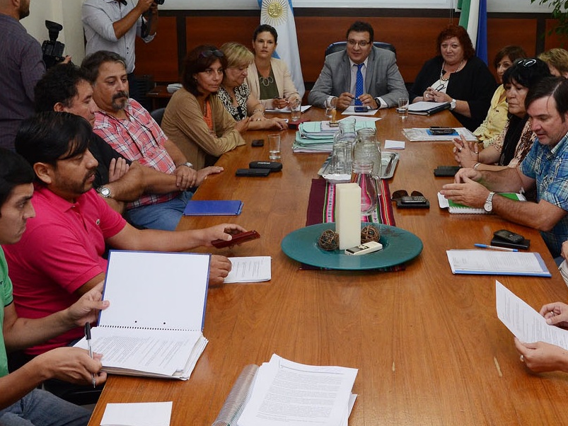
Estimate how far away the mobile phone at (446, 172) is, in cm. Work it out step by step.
Edges: (433, 171), (458, 171)
Real size across the line of sight ≈ 10.5 cm
Size in pixels = 458 - 433 = 25 px
Focal length ≈ 730 px
Distance from the camera = focal length × real size / size in pixels = 730 × 10.5 / 25 = 306.6 cm
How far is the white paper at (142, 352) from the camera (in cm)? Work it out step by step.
Edges: (91, 350), (200, 355)
Real size across the line of sight ≈ 24.3 cm
Size in pixels = √((200 - 91)² + (355 - 350)²) = 109 px
Distance from the camera = focal length × real size / size in pixels = 730 × 24.3 / 109 = 162.7 cm
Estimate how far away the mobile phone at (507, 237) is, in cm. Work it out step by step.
Edges: (494, 232), (525, 240)
Real size across the line of sight ≈ 9.8 cm
Size in pixels = √((525 - 494)² + (240 - 232)²) = 32 px
Distance from the camera = focal length × real size / size in pixels = 730 × 9.8 / 32 = 223.6 cm
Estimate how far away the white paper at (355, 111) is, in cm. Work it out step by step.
Edges: (345, 109), (377, 111)
Real size across the line of sight ≈ 20.3 cm
Size in pixels = √((377 - 345)² + (111 - 109)²) = 32 px
Distance from the camera = focal length × real size / size in pixels = 730 × 20.3 / 32 = 463.1 cm
